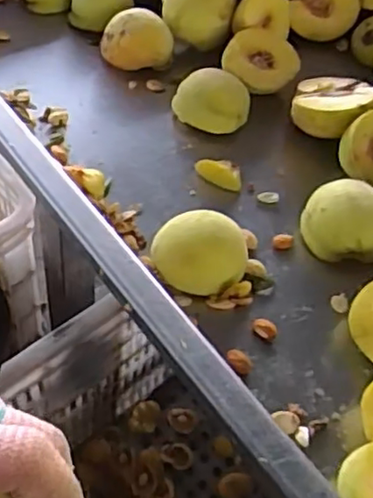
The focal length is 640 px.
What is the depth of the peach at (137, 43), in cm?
57.8
